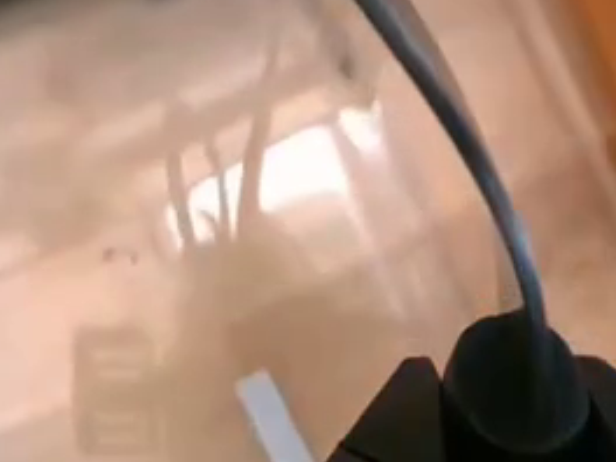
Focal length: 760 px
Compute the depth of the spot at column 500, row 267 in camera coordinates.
201 mm

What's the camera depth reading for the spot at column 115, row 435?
192 mm

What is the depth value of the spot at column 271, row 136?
199 mm

